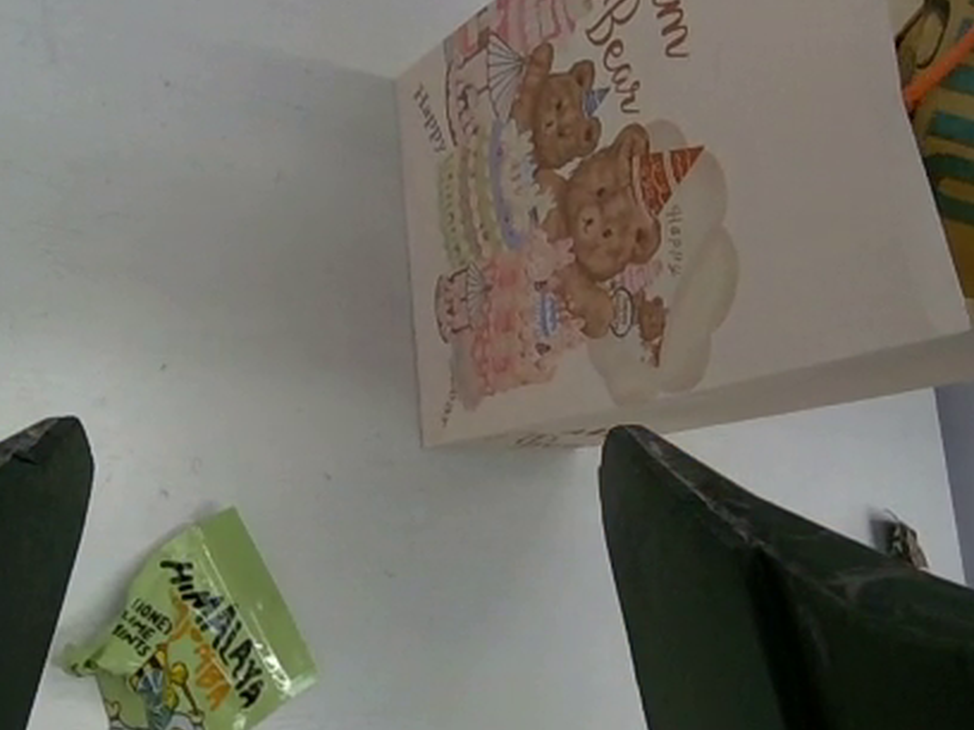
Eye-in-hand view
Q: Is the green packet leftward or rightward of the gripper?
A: left
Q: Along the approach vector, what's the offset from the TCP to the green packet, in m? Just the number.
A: 0.066
